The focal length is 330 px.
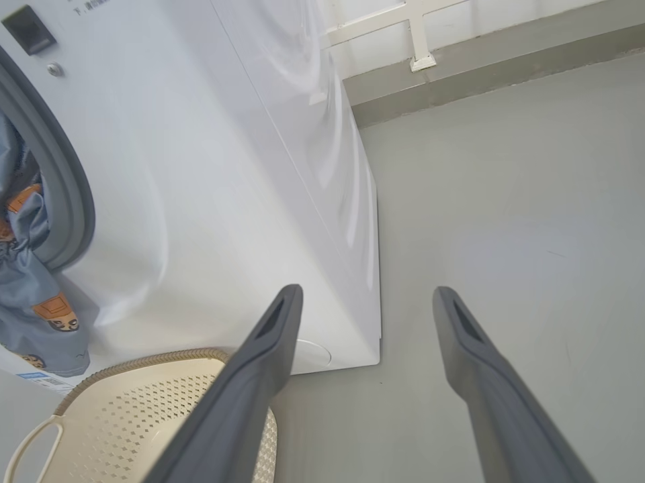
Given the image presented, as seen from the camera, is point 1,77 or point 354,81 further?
point 354,81

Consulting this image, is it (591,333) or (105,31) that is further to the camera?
(591,333)

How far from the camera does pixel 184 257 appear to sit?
291 mm

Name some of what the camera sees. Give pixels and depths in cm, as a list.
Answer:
- low grey ledge [533, 61]: 71.6 cm

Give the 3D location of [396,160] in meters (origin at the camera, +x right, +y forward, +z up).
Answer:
(0.172, 0.737, 0.187)

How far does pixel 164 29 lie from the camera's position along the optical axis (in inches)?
6.60

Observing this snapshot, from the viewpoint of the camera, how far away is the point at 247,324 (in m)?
0.362

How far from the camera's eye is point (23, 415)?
2.177ft

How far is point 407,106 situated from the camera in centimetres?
82.2

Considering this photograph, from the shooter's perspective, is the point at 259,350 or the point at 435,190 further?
the point at 435,190

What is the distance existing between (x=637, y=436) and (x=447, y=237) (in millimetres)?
332

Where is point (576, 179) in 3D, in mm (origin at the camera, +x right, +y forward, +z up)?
(422, 495, 104)

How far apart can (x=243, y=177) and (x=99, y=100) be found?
0.099 meters

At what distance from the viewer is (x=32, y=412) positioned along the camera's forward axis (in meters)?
0.659

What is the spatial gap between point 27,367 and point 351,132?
600 mm

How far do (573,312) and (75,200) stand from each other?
52.6 cm

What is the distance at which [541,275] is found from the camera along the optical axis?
0.412 metres

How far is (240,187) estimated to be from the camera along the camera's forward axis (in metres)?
0.231
